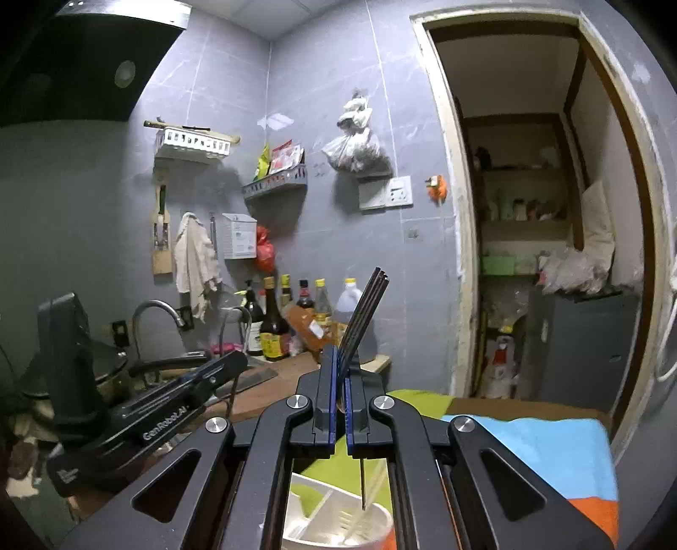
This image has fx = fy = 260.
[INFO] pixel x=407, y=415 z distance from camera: 7.3 centimetres.
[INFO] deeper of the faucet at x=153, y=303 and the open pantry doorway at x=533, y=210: The open pantry doorway.
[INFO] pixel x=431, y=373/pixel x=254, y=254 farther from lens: Pixel x=254, y=254.
